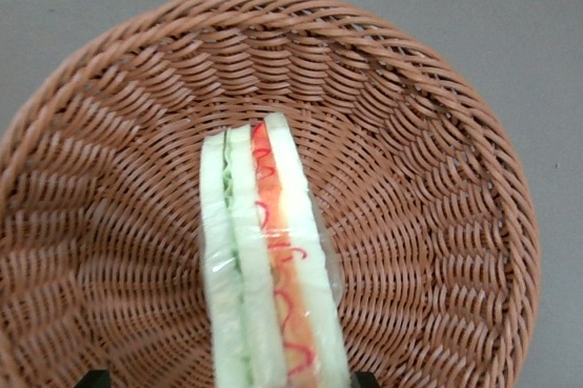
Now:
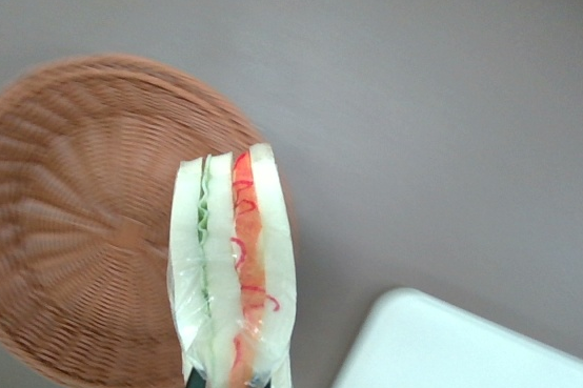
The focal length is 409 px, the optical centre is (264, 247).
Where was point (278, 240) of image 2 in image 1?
moved
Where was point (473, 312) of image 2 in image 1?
out of view
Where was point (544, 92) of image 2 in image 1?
out of view
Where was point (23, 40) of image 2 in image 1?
out of view
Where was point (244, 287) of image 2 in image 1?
moved
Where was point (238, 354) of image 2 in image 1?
moved
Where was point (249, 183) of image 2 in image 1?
moved
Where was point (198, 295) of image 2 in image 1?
moved
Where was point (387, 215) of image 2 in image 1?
out of view
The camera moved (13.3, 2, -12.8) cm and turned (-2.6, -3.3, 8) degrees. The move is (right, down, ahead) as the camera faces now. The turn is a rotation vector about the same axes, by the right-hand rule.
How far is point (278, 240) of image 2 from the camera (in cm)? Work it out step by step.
Same point in image 1: it moved, so can't triangulate
Depth by eye ~ 14.3 cm
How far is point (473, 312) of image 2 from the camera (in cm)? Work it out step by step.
Same point in image 1: out of view, so can't triangulate
Depth by eye ~ 40.7 cm
